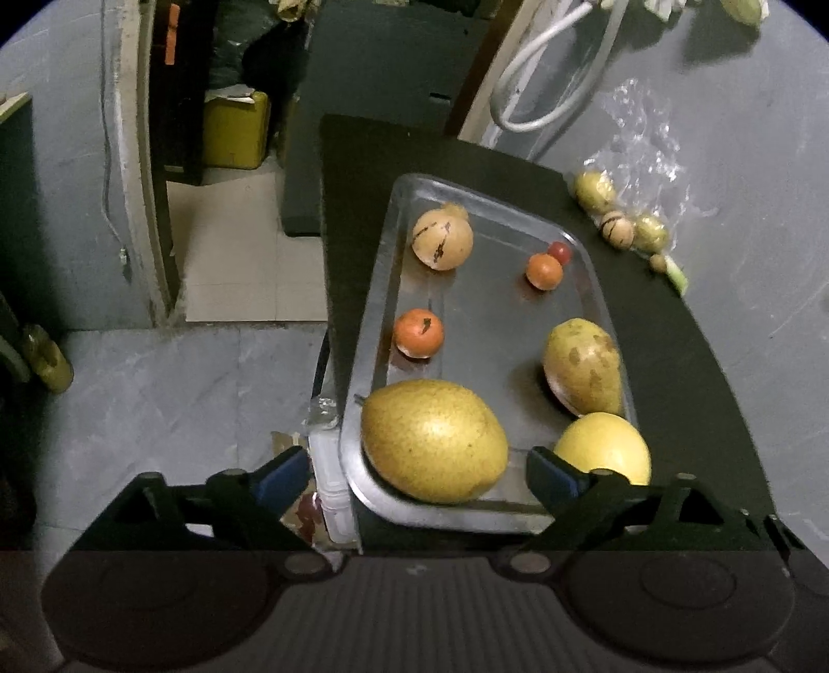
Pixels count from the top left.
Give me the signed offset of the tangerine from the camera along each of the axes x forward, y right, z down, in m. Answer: [0.221, 0.000, -0.014]
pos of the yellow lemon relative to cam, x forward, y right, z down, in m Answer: [0.182, 0.098, 0.047]
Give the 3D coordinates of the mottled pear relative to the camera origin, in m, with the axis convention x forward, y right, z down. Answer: [0.222, 0.102, 0.004]
